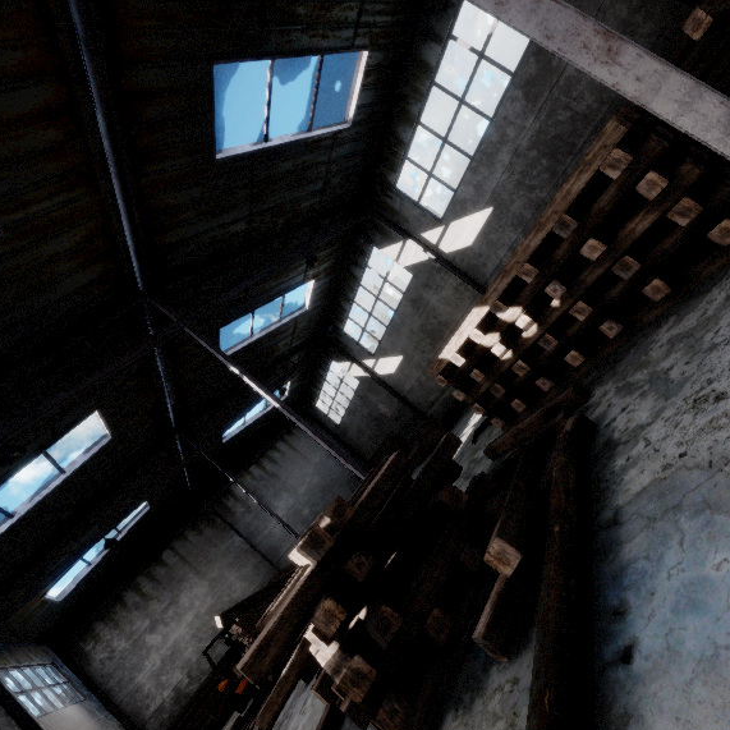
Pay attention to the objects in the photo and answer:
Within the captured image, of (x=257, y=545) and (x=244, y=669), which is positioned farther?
(x=257, y=545)

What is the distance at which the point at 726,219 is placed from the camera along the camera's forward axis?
13.3 feet

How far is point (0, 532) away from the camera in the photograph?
11.1 m

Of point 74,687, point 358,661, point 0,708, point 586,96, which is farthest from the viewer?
point 74,687

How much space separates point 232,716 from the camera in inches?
644

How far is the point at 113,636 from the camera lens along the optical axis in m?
19.1

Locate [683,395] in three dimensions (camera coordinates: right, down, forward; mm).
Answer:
(2797, 265, 3477)

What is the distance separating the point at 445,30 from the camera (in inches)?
394

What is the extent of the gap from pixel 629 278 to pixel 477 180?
25.8 ft

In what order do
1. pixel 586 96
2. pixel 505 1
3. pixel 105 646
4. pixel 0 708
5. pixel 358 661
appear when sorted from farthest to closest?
pixel 105 646 > pixel 0 708 > pixel 586 96 > pixel 358 661 > pixel 505 1

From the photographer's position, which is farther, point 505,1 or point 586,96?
point 586,96

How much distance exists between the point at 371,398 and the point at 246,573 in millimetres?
11080

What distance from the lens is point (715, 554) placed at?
2.18 m

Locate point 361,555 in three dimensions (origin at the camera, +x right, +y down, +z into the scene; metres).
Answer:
(-0.03, 1.94, 4.22)

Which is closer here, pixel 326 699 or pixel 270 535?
pixel 326 699

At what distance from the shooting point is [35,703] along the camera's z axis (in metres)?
13.4

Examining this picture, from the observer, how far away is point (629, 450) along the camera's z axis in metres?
3.66

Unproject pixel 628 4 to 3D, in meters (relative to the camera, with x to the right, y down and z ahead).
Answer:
(5.31, -7.27, 7.86)

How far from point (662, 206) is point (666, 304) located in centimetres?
128

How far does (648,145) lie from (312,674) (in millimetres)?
10758

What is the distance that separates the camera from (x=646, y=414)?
3820 millimetres

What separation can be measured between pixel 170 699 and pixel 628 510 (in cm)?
2286

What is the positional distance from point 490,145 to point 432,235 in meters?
3.43
